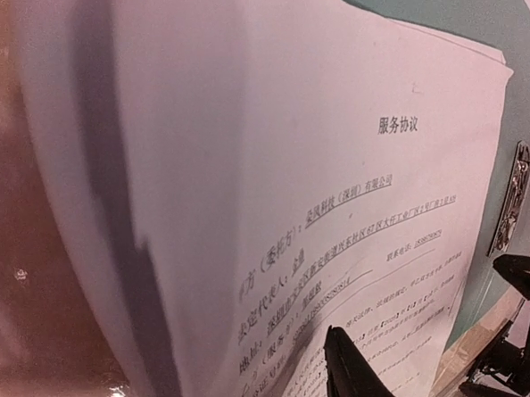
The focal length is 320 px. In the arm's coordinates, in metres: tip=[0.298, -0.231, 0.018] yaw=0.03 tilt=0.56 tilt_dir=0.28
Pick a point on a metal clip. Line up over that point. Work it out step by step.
Metal clip: at (522, 162)
Going straight down, the gripper lands at: (267, 326)
Error right in the picture ≈ 0.240 m
Error up in the picture ≈ 0.025 m
Picture right, in the arm's axes = (cos(yaw), sin(yaw)) = (cos(0.03), sin(0.03)) = (1.000, 0.030)
Picture up, in the arm's axes = (-sin(yaw), cos(yaw)) = (-0.030, 1.000)
Move = error right * picture right + error up * picture up = 0.240 * (1.000, 0.030) + 0.025 * (-0.030, 1.000) = (0.239, 0.032) m
Target = tip + move = (0.298, -0.231) + (0.239, 0.032) = (0.537, -0.199) m
Length of the move = sqrt(0.239^2 + 0.032^2) = 0.241 m
Lined up before the move (within 0.02 m)? 0.241 >= 0.02, so no
